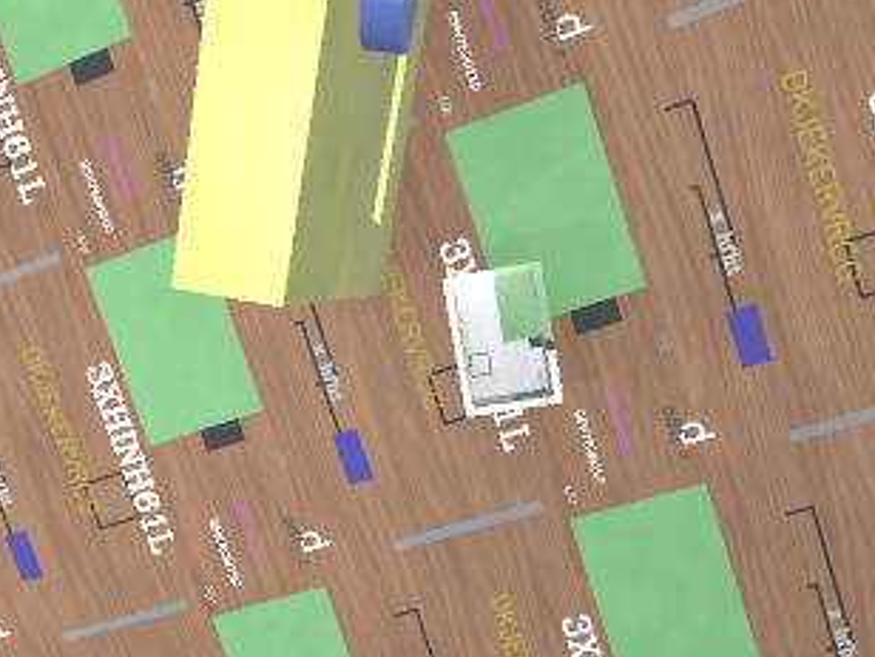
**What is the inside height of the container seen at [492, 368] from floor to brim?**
2.6 cm

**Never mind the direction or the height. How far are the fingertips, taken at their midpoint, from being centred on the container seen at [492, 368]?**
5.7 cm

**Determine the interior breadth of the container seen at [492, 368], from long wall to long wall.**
4.2 cm

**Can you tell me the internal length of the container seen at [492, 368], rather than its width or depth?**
6.5 cm

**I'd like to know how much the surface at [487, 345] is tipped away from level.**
0°

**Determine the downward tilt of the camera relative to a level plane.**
85°

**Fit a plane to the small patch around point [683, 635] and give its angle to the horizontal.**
0°

